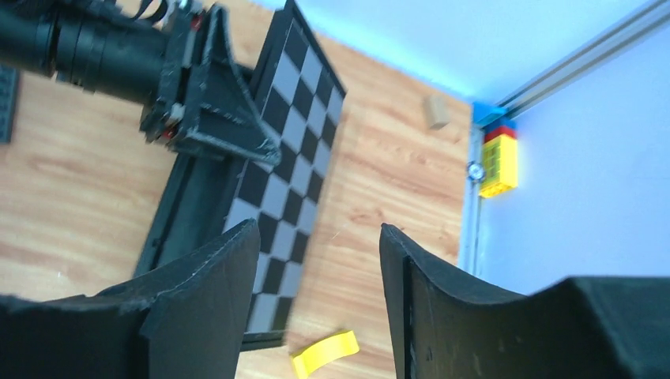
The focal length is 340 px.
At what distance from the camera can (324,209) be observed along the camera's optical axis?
1.514 ft

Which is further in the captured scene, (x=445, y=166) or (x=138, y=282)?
(x=445, y=166)

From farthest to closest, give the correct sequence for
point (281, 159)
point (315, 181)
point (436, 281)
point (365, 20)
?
point (365, 20) → point (315, 181) → point (281, 159) → point (436, 281)

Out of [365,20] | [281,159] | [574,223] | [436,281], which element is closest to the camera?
[436,281]

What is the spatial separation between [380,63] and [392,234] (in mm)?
516

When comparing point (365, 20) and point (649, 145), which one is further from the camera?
point (365, 20)

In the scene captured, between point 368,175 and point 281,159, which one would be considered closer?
point 281,159

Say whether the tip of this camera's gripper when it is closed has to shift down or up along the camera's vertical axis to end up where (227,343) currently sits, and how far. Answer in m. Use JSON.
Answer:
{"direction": "down", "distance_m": 0.030}

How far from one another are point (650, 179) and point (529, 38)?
0.838 ft

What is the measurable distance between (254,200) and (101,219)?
204 mm

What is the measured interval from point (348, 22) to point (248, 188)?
38.8 centimetres

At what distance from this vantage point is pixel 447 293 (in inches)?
2.71

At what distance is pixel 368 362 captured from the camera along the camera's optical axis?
420mm

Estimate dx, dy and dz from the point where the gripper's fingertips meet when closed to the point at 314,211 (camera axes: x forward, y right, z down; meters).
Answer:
(0.247, -0.014, 0.010)

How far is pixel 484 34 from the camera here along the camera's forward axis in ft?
1.684

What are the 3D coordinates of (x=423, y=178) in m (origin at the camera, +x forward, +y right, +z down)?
(0.536, 0.145, -0.014)

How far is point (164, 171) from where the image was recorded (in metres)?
0.406

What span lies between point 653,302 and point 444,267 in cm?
6.0

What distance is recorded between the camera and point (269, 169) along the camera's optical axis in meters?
0.307

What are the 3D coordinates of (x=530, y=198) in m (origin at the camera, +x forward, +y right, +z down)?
(0.532, 0.314, 0.017)

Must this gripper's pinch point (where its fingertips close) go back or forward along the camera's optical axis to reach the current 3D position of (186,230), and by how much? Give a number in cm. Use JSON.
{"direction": "forward", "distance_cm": 10.8}

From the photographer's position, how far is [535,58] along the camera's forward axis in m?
0.533

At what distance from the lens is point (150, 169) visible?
0.401 m

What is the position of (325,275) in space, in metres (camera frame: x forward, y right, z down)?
(0.436, -0.007, 0.113)

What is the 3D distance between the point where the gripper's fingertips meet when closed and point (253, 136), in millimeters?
148

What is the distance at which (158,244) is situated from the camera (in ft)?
0.840

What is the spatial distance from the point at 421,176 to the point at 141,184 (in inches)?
15.39
